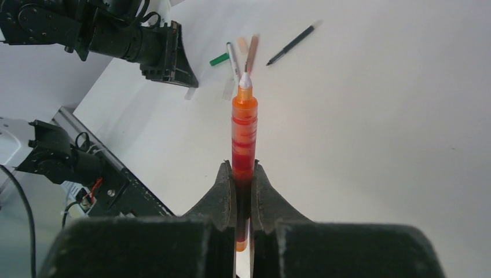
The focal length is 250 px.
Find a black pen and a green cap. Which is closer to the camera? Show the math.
Black pen: at (306, 33), depth ~ 44.0 cm
Green cap: at (222, 58), depth ~ 50.0 cm
Compare the depths: 44.0 < 50.0
Closer to the camera: black pen
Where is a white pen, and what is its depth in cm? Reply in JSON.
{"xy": [235, 72], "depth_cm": 46.8}
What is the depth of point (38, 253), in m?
0.521
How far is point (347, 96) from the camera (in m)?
0.370
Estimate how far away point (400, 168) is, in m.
0.307
